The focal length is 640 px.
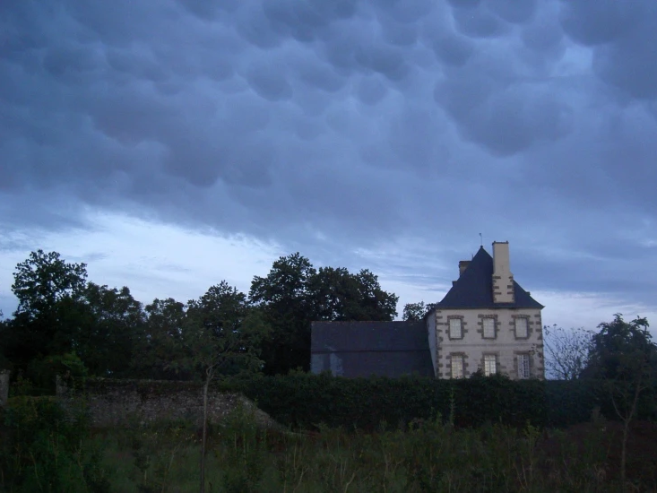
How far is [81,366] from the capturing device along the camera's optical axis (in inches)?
972

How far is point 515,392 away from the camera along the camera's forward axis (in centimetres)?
2347

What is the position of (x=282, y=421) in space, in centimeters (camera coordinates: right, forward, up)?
(-168, 2353, -645)

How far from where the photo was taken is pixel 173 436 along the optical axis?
12325 mm

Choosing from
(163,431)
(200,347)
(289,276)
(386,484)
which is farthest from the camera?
(289,276)

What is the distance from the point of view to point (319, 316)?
45405 millimetres

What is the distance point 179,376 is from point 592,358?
90.6 ft

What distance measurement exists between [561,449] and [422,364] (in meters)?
25.0

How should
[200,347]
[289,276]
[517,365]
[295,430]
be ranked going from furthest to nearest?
[289,276]
[517,365]
[295,430]
[200,347]

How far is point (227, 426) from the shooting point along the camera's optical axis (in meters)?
12.0

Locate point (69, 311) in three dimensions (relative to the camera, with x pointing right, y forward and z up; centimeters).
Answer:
(-1613, 3983, -406)

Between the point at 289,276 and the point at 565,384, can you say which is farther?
the point at 289,276

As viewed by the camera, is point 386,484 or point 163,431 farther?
point 163,431

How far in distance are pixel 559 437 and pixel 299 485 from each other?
5998 mm

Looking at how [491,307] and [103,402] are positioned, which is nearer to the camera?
[103,402]

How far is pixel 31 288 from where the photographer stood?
1665 inches

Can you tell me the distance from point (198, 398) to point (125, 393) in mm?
2651

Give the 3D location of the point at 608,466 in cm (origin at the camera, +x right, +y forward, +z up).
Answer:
(514, 1176, -405)

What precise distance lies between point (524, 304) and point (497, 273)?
7.64ft

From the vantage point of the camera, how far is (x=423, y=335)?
38.2 m

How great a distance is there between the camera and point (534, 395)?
76.8ft

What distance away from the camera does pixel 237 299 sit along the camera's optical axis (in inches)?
1010

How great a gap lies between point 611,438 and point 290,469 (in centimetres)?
859
